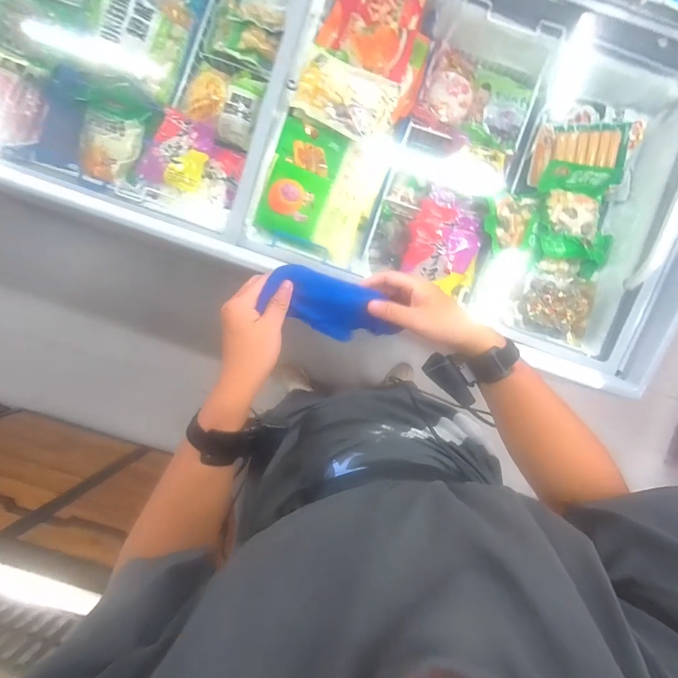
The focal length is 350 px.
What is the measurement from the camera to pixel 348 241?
823 millimetres

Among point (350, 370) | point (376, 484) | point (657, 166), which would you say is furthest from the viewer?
point (350, 370)

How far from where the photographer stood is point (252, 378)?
13.97 inches

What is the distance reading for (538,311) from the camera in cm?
82.3

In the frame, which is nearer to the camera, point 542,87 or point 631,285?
point 631,285

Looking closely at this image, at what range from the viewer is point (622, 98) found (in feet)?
2.854

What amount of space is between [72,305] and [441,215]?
1834 millimetres

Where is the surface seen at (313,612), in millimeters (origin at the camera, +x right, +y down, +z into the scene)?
(-15, 160, 202)

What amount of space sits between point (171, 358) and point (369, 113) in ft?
5.015

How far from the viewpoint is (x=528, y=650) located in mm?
173

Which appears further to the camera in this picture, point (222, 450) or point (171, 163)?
point (171, 163)

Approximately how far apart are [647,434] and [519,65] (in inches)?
66.54

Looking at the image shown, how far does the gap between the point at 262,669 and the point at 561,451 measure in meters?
0.339

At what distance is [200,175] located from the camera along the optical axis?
0.847 meters

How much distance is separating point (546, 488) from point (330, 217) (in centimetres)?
65.1

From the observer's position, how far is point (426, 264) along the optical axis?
0.854 m

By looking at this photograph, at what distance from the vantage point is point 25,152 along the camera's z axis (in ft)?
2.950

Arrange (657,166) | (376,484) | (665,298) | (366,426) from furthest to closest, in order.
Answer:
1. (657,166)
2. (665,298)
3. (366,426)
4. (376,484)

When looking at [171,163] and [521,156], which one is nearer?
[171,163]

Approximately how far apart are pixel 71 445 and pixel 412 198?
152.8cm

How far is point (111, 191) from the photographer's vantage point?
79.4 centimetres

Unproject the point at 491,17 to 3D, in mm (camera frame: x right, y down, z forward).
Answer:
(358, -753, 809)

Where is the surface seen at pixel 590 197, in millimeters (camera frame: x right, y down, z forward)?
(647, -364, 890)
